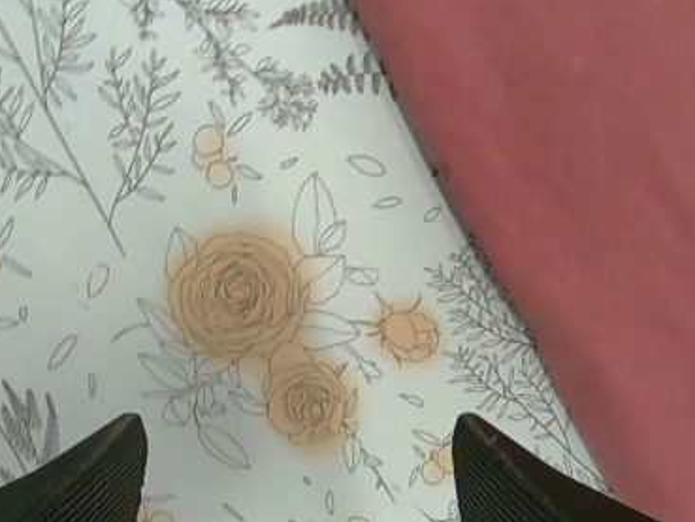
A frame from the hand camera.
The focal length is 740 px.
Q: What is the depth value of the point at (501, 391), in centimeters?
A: In camera coordinates, the point at (501, 391) has a depth of 24.7 cm.
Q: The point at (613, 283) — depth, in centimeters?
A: In this image, the depth of the point at (613, 283) is roughly 24.9 cm.
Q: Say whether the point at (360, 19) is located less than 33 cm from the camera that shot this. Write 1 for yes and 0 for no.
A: 1
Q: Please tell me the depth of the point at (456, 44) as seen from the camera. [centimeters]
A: The z-distance from the camera to the point at (456, 44) is 23.2 cm.
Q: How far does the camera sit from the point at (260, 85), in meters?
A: The depth of the point at (260, 85) is 0.230 m.
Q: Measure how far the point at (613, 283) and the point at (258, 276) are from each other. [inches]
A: The segment joining the point at (613, 283) and the point at (258, 276) has a length of 4.6 in.
